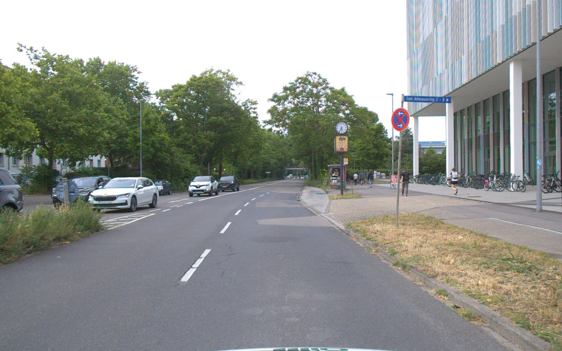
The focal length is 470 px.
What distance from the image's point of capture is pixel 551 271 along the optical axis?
6.95 metres

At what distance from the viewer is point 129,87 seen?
56.0m

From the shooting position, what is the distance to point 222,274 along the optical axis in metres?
7.74

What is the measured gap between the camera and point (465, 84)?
3809cm

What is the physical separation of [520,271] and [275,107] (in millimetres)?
65870

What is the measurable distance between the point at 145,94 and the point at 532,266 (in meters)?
56.1

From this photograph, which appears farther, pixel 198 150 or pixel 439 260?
pixel 198 150

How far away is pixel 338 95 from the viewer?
73.0m

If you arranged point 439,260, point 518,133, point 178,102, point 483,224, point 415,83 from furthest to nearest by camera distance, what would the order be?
point 178,102
point 415,83
point 518,133
point 483,224
point 439,260

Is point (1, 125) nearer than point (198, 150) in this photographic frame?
Yes

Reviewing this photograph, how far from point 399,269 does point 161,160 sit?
135 ft

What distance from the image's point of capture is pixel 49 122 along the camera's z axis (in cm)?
3647

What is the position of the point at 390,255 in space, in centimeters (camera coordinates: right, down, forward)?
(199, 150, 900)

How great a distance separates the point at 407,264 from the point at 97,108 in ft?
131

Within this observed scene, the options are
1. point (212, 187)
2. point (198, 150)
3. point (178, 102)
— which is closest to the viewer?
point (212, 187)

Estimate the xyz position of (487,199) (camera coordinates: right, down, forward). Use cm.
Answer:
(1020, 132, 2388)

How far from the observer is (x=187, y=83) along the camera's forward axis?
61374mm

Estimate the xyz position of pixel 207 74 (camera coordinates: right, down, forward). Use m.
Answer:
(-12.23, -14.77, 74.49)

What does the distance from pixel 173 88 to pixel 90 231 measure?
56.6 metres

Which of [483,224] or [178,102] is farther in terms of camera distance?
[178,102]

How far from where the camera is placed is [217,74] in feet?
252

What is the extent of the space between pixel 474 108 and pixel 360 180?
67.3ft

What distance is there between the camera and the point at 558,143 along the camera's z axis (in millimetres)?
32570
